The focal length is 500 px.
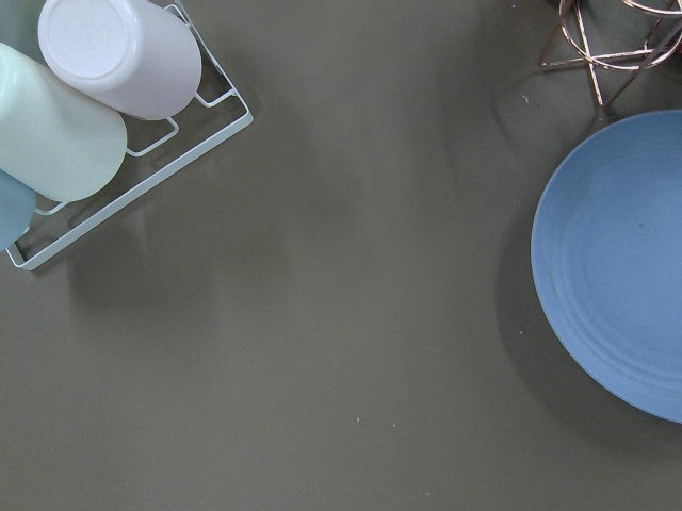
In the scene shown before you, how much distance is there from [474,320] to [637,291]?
122 millimetres

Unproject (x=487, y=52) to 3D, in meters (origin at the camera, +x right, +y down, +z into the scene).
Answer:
(0.122, -0.172, 0.414)

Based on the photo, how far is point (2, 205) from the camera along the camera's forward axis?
0.302m

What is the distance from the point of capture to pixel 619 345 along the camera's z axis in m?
0.359

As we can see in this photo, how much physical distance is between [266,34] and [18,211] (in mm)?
248

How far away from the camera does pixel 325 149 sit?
410mm

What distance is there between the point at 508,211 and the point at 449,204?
0.046 meters

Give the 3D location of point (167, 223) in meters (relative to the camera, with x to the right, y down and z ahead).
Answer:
(-0.144, -0.029, 0.410)

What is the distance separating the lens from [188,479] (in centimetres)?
37.0

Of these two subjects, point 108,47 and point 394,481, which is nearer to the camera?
point 108,47

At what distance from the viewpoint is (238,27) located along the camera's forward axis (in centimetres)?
43.8

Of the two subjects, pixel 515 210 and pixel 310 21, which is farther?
pixel 310 21

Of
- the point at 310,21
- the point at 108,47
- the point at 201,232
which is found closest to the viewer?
the point at 108,47

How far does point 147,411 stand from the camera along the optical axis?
0.382 meters

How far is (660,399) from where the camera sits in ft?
1.124

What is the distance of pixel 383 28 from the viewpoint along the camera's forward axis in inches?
16.79

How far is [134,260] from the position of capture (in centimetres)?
40.6

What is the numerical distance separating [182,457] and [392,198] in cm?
25.6

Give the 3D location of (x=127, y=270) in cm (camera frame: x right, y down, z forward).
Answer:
(-17.5, 1.0, 40.5)

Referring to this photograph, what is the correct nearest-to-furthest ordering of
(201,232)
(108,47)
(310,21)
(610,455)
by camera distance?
(108,47)
(610,455)
(201,232)
(310,21)

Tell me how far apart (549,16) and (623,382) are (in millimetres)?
300

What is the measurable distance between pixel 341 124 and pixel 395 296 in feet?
0.495
